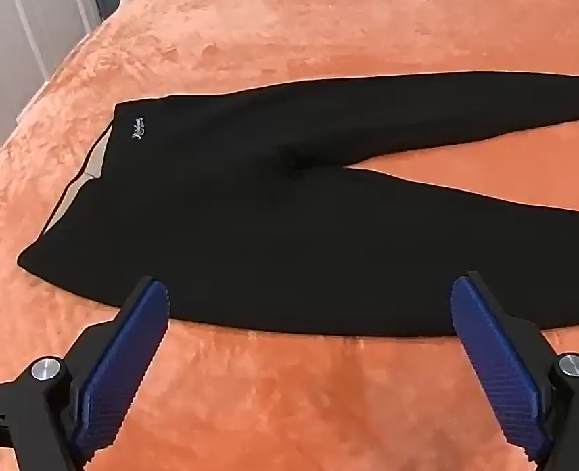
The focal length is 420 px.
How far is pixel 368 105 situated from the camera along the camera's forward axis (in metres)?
0.61

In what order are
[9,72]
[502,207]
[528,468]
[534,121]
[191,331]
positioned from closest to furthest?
[528,468]
[191,331]
[502,207]
[534,121]
[9,72]

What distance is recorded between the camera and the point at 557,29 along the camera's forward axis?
0.81m

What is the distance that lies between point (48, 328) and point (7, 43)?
1349mm

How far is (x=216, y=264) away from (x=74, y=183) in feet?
0.90

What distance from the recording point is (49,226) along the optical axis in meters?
0.51

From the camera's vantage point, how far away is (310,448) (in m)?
0.34

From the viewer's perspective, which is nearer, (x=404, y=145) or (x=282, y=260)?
(x=282, y=260)

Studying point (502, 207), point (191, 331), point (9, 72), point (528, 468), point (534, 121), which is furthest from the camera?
point (9, 72)

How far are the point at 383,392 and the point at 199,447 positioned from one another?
17.1 cm

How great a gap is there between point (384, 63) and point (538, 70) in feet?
1.06

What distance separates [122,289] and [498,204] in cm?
45.3

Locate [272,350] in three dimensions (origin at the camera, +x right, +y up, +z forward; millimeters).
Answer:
(-17, -110, 395)

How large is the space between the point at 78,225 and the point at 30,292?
0.10 meters

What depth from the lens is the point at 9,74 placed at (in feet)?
4.04

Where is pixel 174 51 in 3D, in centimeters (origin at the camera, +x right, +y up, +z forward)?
(-24.2, 37.1, 79.3)

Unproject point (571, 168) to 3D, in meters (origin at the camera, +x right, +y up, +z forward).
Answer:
(0.418, 0.085, 0.524)

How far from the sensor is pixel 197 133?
1.956 feet

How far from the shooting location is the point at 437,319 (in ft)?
1.29

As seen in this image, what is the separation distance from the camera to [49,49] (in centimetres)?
143.7

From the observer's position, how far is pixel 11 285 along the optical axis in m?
0.44

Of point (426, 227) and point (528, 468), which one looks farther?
point (426, 227)

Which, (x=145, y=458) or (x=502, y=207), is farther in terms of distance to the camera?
(x=502, y=207)
